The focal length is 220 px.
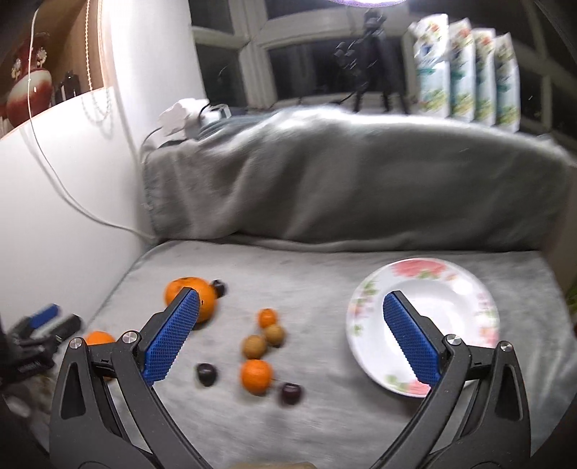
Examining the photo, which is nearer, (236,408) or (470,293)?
(236,408)

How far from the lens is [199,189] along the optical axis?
36.4 centimetres

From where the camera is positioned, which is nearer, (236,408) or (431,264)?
(236,408)

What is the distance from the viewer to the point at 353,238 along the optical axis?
33.9 cm

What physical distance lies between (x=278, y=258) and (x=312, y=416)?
0.243m

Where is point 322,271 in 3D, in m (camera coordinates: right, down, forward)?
(0.048, 0.063, 0.314)

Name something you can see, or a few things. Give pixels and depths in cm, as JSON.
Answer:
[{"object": "plate", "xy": [451, 288], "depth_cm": 21.8}, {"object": "folded grey blanket", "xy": [343, 172], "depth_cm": 27.4}]

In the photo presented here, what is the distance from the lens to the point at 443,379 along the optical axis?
0.045 m

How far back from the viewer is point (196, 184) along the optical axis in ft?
1.185

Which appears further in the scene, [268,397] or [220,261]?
[220,261]

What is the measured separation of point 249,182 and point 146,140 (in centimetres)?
31.2

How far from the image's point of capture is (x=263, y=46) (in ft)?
2.533

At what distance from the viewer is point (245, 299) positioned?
0.969ft

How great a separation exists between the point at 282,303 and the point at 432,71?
49.0cm

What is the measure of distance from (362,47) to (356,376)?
111.4cm

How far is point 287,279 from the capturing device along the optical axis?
12.37 inches

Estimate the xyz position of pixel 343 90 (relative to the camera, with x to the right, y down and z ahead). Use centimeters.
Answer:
(25.1, -63.8, 87.3)

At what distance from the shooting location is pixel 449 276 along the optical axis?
22.6cm
